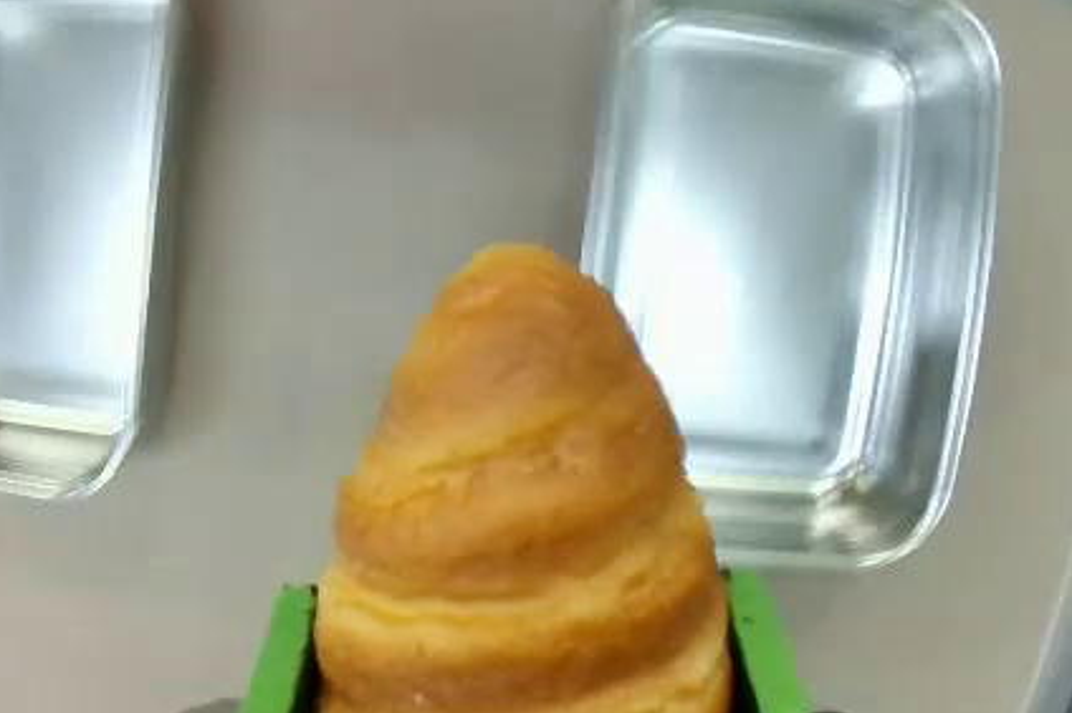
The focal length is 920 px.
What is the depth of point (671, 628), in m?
0.119
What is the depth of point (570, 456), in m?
0.117
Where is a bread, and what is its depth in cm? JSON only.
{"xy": [524, 595], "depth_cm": 11.6}
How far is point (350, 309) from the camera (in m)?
0.323
